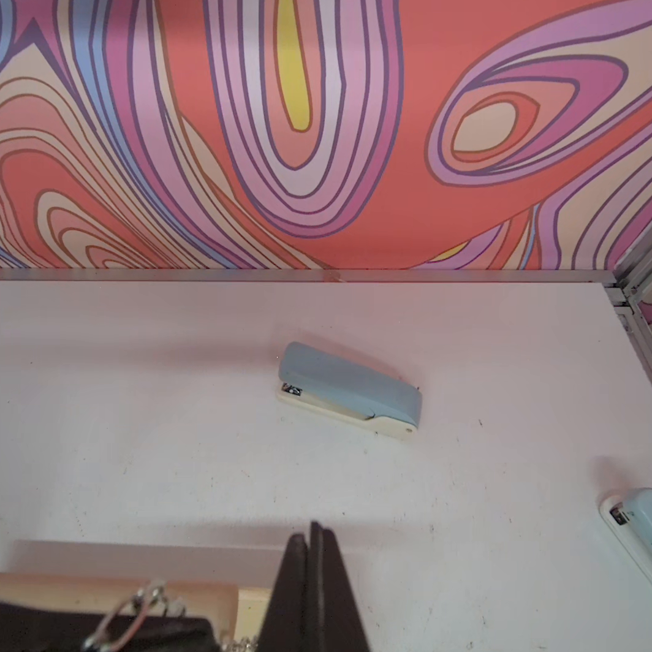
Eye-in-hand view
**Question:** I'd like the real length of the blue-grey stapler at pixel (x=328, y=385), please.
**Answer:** The span of the blue-grey stapler at pixel (x=328, y=385) along its longest direction is 5.7 in.

